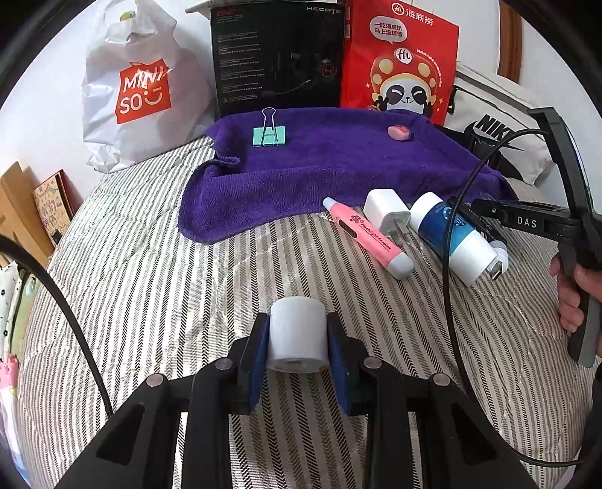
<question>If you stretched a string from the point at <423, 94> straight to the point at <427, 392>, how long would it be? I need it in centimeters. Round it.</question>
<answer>47 cm</answer>
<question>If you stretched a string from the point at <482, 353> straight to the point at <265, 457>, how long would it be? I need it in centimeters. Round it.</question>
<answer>14 cm</answer>
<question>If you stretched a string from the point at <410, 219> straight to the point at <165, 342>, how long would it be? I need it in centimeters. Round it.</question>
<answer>19 cm</answer>
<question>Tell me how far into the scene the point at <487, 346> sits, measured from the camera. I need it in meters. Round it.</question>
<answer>0.11 m</answer>
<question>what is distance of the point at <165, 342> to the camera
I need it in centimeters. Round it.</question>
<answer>12 cm</answer>
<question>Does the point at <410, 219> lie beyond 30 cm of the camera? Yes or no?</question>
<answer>no</answer>
